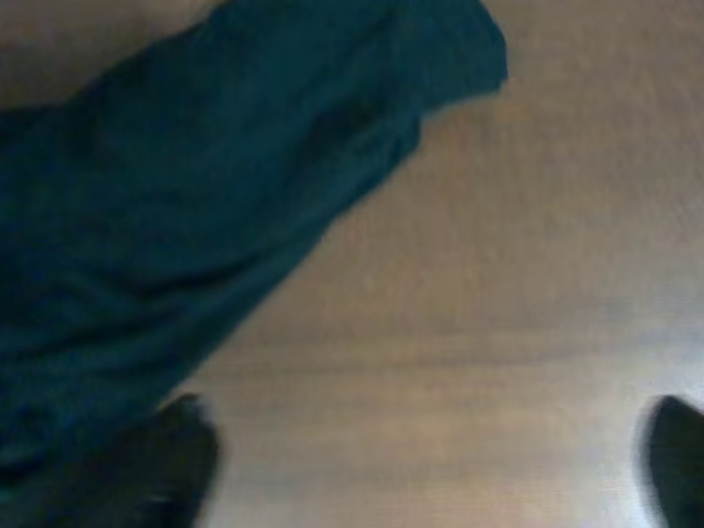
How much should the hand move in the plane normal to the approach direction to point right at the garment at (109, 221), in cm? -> 21.3 centimetres left and 8.3 centimetres down.
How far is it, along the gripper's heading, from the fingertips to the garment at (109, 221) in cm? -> 26.3 centimetres.
